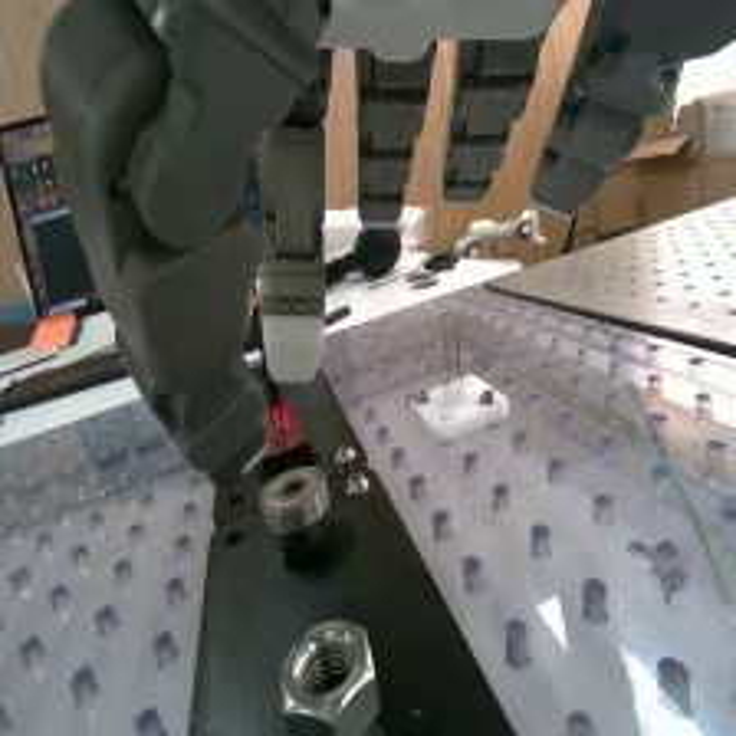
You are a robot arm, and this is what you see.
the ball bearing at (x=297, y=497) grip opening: 0.023 meters
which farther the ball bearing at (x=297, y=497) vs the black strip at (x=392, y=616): the ball bearing
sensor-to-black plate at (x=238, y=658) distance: 0.122 meters
